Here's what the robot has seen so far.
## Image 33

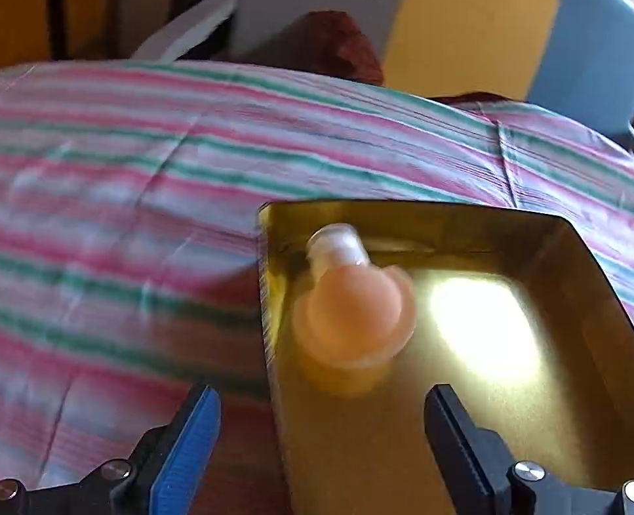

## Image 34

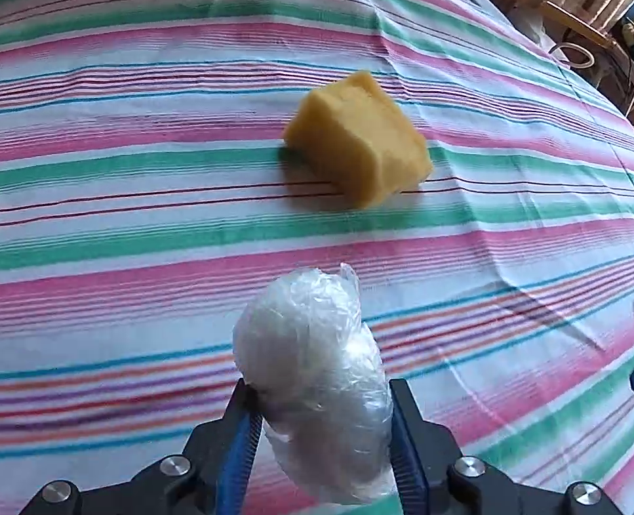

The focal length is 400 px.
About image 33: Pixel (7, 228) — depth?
10.5 in.
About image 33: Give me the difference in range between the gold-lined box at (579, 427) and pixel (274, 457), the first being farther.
1.4 in.
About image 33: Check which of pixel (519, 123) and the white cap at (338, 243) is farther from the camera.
Pixel (519, 123).
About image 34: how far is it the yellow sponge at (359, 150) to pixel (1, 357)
7.3 in.
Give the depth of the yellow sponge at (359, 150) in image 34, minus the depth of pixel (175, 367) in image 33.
-1.4 in.
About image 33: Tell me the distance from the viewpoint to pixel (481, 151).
18.2 in.
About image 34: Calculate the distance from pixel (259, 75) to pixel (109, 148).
4.2 in.
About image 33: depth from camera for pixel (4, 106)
14.9 in.
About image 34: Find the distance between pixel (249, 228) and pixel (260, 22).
6.6 in.
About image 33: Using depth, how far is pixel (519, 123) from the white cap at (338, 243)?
17.1 in.
